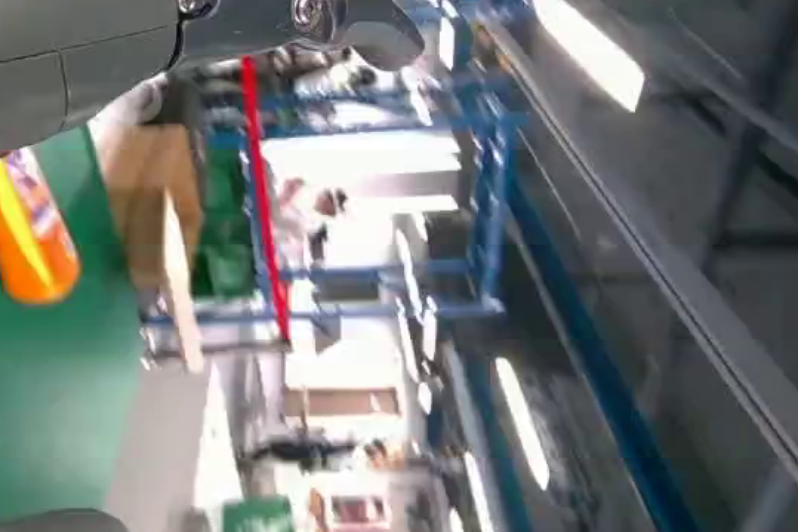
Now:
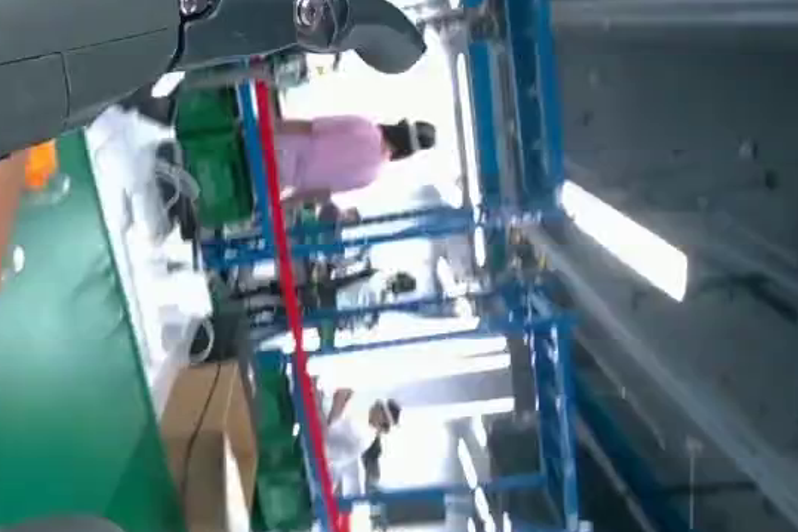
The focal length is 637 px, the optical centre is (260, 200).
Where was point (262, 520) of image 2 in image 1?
[209, 285]
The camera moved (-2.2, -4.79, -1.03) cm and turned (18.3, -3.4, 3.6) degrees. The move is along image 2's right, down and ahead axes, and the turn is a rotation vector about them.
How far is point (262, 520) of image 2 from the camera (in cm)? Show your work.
Same point in image 1: (209, 285)
Lens distortion: small
Without the rotation = (209, 285) rotated by (-18.3, 3.4, -3.6) degrees = (257, 511)
Disparity in y = 511 - 520 = -9 px, too small to triangulate
Estimated depth ≈ 248.1 cm
